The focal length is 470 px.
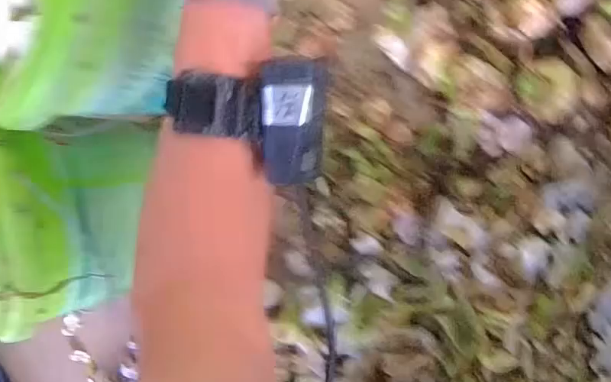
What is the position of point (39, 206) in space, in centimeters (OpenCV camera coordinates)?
(-29.3, 3.3, 46.0)

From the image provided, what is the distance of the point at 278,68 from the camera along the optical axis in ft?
0.802

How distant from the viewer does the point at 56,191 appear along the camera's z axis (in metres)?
0.492

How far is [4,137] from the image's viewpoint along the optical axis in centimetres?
43.7

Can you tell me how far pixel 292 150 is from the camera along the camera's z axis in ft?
0.832

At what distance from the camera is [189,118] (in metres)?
0.257

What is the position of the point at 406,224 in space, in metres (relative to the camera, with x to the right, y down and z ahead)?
(0.110, 0.039, 0.514)

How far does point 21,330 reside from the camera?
1.549ft

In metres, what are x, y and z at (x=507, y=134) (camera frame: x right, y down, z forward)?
(0.221, -0.057, 0.480)

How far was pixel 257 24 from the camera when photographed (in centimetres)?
26.1

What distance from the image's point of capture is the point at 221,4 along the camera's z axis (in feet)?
0.828

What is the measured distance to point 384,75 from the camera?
0.554 metres
